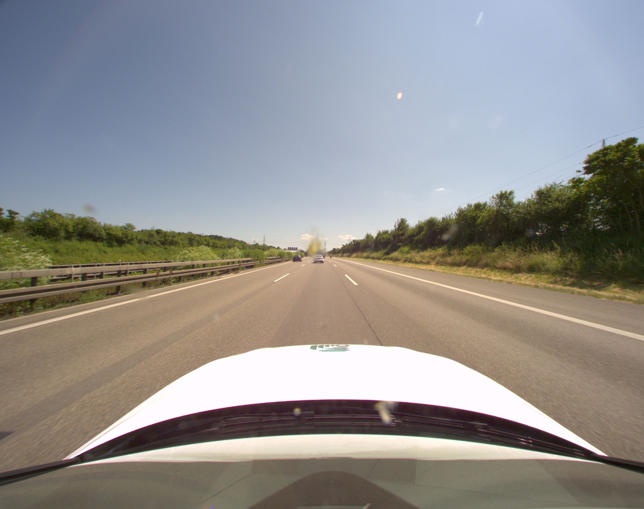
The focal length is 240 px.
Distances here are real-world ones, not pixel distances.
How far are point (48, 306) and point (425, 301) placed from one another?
11.2 meters

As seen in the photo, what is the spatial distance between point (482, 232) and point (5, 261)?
31.7 metres

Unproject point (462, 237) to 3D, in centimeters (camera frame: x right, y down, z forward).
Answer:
(1567, -172, 2772)

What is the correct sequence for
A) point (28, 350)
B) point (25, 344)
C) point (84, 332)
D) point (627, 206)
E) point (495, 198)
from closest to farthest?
point (28, 350), point (25, 344), point (84, 332), point (627, 206), point (495, 198)

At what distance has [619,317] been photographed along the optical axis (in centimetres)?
560

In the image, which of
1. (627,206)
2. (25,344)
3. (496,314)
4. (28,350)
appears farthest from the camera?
(627,206)

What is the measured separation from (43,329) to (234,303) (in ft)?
13.4

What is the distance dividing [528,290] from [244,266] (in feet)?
67.9

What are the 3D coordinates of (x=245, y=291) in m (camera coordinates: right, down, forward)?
(-3.39, 1.60, 10.11)

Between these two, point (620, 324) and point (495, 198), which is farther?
point (495, 198)

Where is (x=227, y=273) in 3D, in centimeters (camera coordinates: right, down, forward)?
(-822, 165, 2006)

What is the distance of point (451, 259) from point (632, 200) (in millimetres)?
12651

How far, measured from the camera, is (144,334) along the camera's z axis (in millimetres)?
4762

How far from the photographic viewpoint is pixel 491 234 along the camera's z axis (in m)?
24.8

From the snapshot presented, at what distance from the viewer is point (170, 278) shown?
1168 cm

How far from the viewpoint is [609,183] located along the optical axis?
13750mm

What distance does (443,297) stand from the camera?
8255 mm

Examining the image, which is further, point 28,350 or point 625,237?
point 625,237

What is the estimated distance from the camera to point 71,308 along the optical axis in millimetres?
6705

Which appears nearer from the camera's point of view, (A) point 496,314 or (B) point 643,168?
(A) point 496,314

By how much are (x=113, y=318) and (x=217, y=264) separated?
1376 centimetres

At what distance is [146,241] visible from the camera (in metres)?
46.6

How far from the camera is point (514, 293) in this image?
8.82m
